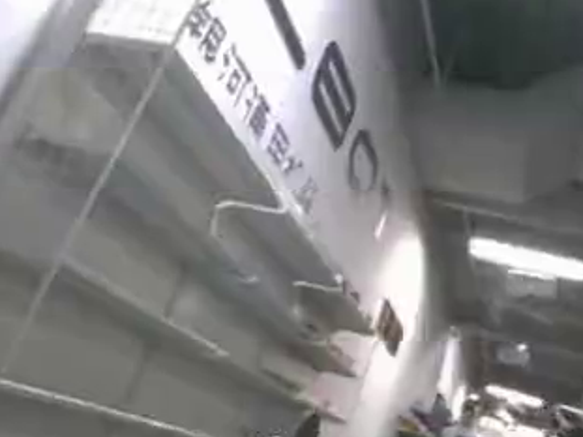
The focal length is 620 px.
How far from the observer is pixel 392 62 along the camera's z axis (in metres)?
4.899

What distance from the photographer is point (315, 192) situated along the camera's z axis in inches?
167.68

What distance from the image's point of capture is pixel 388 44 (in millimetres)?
4684

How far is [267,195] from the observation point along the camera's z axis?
2.776 m

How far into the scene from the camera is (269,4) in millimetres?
3069

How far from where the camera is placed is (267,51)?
317.8 cm

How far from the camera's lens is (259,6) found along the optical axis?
3.008 metres

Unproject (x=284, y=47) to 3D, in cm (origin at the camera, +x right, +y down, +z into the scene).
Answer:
(-2.1, -86.1, 331.9)

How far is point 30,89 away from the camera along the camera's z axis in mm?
1834

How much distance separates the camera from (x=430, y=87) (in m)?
5.380

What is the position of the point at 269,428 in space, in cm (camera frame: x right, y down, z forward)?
(-15.0, 141.6, 418.9)

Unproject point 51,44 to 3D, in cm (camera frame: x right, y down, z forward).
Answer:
(-63.5, -46.6, 189.1)
